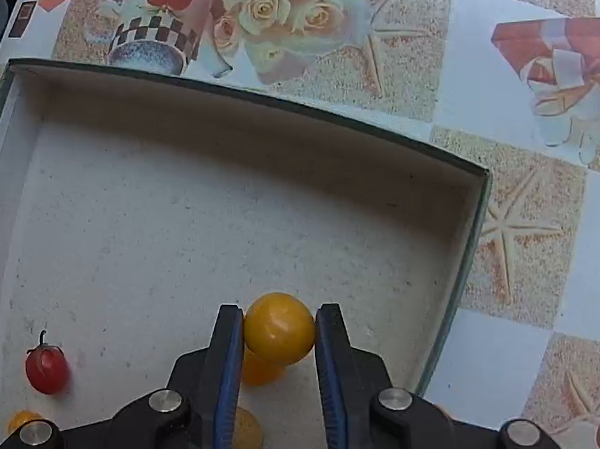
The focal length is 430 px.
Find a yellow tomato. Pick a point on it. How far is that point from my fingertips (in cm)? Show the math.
Where the fingertips would meet: pixel (280, 329), depth: about 12.9 cm
Yellow tomato: pixel (277, 321), depth: about 11.3 cm
Ahead = object depth - fingertip depth = 11.3 - 12.9 = -1.6 cm
Right of the fingertips: about -0.1 cm
Down from the fingertips: about -0.7 cm
Total distance = sqrt(ahead^2 + right^2 + down^2) = sqrt((-1.6)^2 + (-0.1)^2 + (-0.7)^2) = 1.7 cm
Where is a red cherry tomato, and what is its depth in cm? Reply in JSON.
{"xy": [44, 366], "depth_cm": 16.6}
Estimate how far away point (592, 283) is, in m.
0.129
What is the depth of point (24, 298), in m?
0.194
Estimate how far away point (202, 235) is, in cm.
16.8
